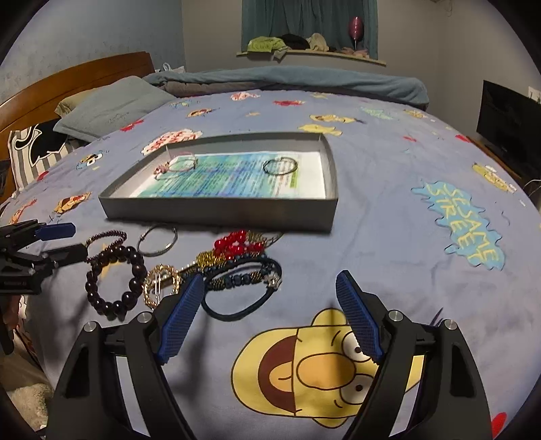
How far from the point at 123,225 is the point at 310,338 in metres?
0.243

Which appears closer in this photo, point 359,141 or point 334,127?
point 359,141

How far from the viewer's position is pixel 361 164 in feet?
0.925

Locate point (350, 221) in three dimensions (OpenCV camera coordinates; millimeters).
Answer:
(80, 0, 192)

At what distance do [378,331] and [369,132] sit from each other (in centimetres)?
47.1

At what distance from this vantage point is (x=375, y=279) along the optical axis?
139mm

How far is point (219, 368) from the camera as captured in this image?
4.23 inches

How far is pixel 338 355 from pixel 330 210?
0.367 feet

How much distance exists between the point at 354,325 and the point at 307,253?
0.280ft

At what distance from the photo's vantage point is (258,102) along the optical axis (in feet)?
2.398

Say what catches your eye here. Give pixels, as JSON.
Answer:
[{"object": "blue bracelet", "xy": [242, 276]}]

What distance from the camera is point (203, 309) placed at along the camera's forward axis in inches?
5.44

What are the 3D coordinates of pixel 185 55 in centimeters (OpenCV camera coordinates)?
(-97.8, -196.6, 172.3)

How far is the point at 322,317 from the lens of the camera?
0.417ft

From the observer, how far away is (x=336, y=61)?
1.632 metres

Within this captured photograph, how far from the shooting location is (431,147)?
1.178ft

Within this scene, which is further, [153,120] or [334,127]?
[153,120]

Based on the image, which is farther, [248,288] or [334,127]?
[334,127]
